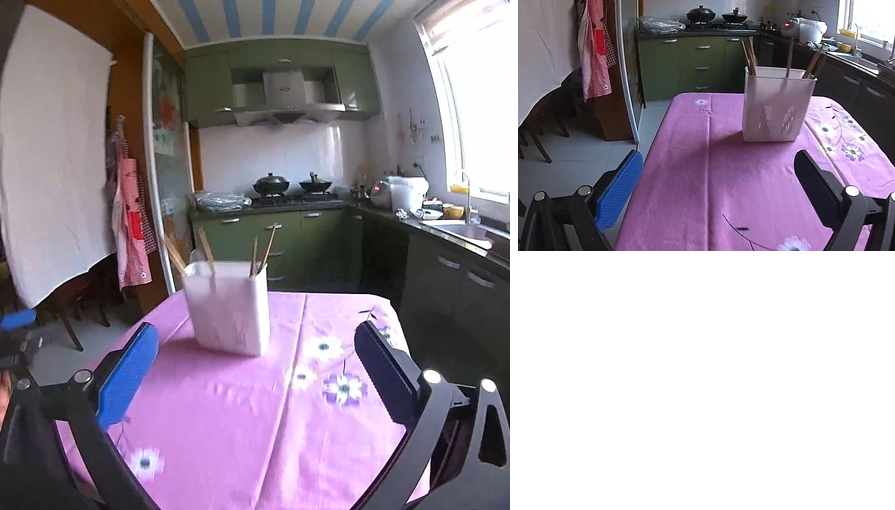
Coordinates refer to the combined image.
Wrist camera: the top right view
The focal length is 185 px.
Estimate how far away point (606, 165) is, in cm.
114.9
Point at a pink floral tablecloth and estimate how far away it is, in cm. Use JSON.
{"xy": [720, 189], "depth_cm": 28.9}
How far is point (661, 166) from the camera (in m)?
0.33
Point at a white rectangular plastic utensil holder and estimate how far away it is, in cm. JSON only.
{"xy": [777, 105], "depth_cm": 35.8}
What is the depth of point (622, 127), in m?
1.34
